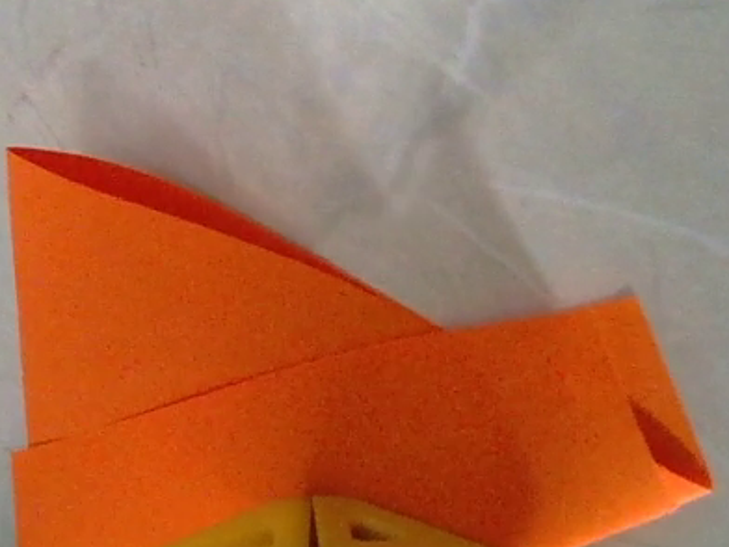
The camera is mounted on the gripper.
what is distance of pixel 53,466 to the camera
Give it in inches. 4.2
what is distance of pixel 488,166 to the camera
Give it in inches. 2.5
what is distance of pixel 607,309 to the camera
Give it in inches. 2.5
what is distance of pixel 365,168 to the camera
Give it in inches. 2.8
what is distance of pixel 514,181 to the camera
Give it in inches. 2.5
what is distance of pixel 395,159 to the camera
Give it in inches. 2.7
